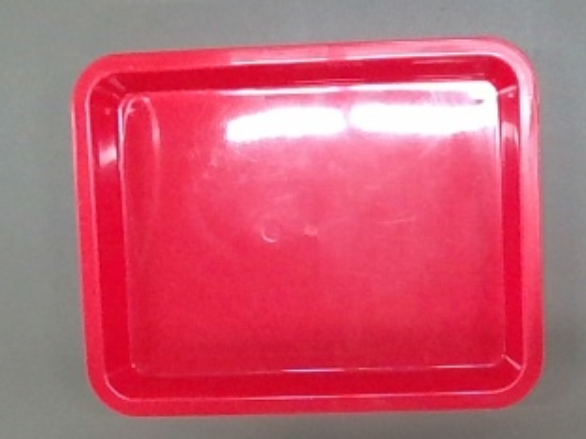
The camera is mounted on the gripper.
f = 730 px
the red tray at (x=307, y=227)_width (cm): 33.0
